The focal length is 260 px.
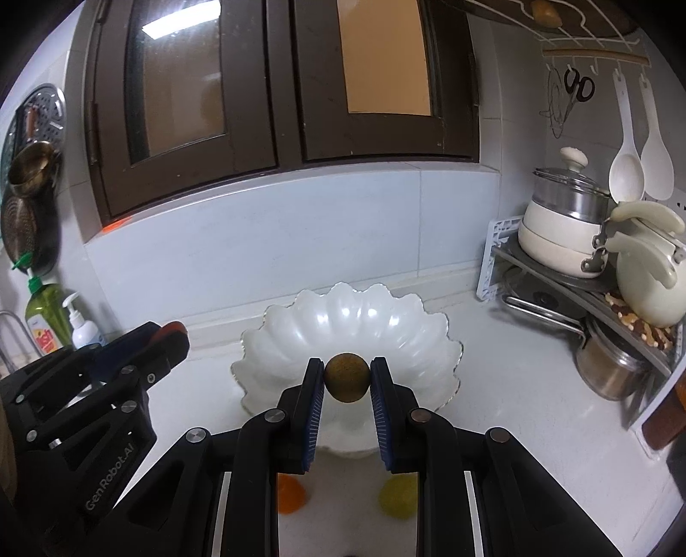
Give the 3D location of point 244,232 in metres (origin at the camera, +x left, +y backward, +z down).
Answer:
(0.153, -0.365, -0.092)

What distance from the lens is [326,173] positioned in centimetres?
36.9

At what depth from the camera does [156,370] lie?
0.328 ft

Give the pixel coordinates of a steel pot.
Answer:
[608,363]

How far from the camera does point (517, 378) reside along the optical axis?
318mm

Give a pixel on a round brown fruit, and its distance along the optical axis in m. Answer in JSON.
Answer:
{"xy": [346, 377], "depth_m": 0.110}

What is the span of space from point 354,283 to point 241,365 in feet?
0.781

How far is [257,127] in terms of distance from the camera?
34.5 cm

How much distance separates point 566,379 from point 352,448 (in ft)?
1.143

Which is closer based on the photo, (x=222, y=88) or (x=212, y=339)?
(x=222, y=88)

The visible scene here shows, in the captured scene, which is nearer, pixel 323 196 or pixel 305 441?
pixel 305 441

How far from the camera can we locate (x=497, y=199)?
44.0 cm

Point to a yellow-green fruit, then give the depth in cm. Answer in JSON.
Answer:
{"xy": [398, 497], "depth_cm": 18.2}

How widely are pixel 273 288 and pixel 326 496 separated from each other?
0.320 metres

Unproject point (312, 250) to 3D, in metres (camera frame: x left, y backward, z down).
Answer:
(0.054, -0.410, -0.068)

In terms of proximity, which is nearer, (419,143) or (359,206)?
(359,206)

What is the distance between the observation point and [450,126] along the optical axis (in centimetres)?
41.1

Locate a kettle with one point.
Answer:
[648, 282]

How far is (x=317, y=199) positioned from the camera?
36.9 cm

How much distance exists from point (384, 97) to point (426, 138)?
0.362 ft

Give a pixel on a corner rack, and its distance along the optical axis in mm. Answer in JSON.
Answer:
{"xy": [570, 282], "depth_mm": 278}

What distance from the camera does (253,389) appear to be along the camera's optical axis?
289 millimetres
